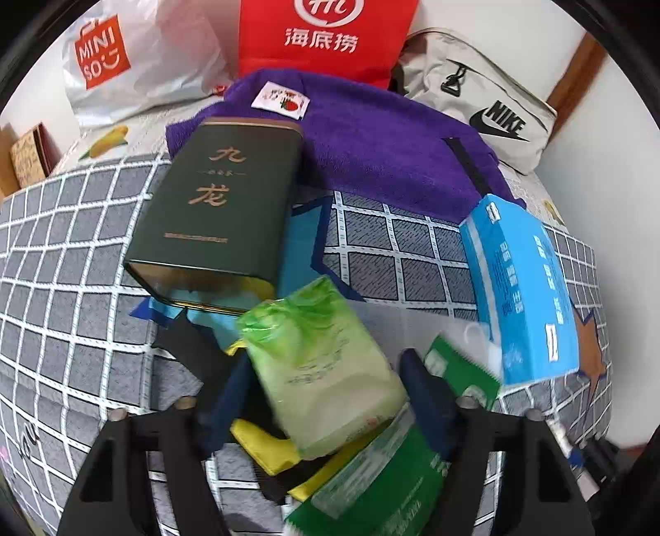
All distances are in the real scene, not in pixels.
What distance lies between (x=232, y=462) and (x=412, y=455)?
0.319 ft

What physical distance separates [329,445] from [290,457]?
0.086 ft

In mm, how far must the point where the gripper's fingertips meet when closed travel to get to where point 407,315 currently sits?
70

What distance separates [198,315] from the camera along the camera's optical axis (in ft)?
0.477

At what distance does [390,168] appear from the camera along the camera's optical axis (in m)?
0.180

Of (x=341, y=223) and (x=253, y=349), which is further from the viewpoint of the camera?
(x=341, y=223)

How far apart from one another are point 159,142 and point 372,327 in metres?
0.289

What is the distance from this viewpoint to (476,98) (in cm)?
25.7

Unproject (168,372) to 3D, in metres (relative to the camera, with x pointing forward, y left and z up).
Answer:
(0.125, 0.094, -0.052)

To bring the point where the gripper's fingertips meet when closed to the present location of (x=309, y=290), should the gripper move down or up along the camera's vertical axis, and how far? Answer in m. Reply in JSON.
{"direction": "up", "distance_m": 0.033}

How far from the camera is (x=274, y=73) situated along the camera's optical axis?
246mm

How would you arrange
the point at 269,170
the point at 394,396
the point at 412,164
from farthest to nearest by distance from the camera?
the point at 412,164, the point at 269,170, the point at 394,396

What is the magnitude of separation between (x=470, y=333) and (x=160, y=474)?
20.7 centimetres

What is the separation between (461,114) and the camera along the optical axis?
0.928ft

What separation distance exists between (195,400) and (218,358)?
46 mm

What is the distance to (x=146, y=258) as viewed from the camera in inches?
3.60

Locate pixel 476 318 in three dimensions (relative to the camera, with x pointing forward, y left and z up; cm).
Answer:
(18.4, -12.6, -2.7)

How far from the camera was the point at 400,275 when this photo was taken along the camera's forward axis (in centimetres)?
18.3

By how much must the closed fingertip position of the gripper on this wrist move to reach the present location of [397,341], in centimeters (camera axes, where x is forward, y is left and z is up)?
(2.8, -4.7, -0.1)

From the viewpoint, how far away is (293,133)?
14.3 cm

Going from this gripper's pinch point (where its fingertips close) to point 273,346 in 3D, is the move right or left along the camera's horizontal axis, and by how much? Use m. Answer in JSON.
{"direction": "left", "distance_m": 0.023}

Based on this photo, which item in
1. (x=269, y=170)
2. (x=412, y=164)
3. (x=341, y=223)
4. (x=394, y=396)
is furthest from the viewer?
(x=412, y=164)

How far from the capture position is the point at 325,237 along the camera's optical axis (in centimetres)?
18.4

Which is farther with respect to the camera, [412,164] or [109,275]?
[412,164]

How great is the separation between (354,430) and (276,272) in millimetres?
75

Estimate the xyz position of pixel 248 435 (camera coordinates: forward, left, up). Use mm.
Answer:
(105, 38, -73)

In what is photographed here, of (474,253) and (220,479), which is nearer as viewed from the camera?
(220,479)
